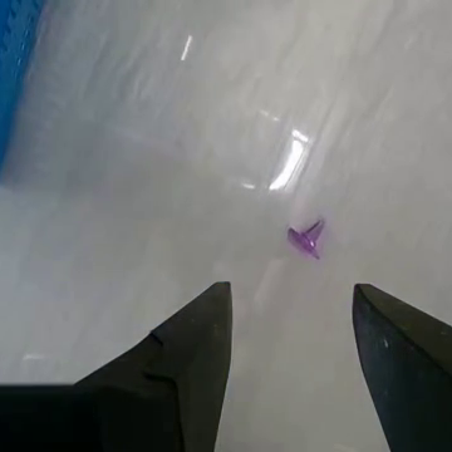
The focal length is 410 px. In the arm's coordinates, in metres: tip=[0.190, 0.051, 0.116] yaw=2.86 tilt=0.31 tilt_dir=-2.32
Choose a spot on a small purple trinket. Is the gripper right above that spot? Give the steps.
Small purple trinket: pixel (301, 239)
Where the gripper would land: (245, 248)
Offset right in the image: about 0.033 m
Offset up in the image: about 0.005 m
Image right, in the arm's axes = (cos(yaw), sin(yaw)) = (cos(2.86), sin(2.86)) = (-0.961, 0.278)
Image up, in the arm's axes = (-sin(yaw), cos(yaw)) = (-0.278, -0.961)
Move = offset right * image right + offset up * image up = 0.033 * (-0.961, 0.278) + 0.005 * (-0.278, -0.961) = (-0.033, 0.004) m
Goal = tip + move = (0.190, 0.051) + (-0.033, 0.004) = (0.157, 0.055) m
Distance to move = sqrt((-0.033)^2 + 0.004^2) = 0.033 m
Lined up (within 0.02 m)? 0.033 >= 0.02, so no
